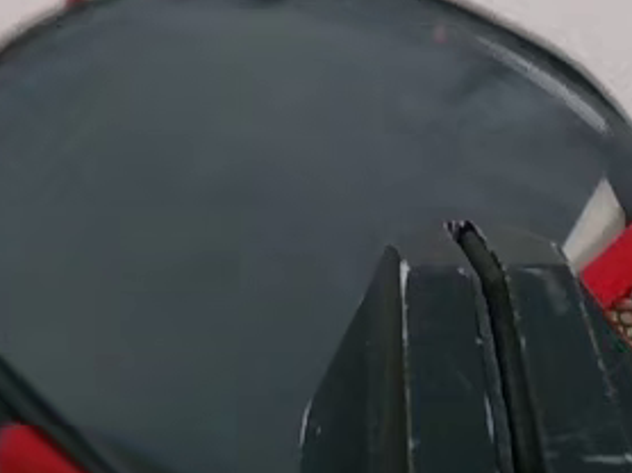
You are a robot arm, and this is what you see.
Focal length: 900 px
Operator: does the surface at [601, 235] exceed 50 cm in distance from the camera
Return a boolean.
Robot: False
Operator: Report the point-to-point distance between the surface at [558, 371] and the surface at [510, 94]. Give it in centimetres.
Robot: 17.6 cm.
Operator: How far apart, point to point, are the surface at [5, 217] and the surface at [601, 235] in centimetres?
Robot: 13.0 cm.
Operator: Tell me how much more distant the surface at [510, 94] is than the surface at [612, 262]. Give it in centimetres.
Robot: 4.8 cm.
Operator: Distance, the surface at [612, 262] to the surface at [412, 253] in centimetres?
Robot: 11.7 cm.
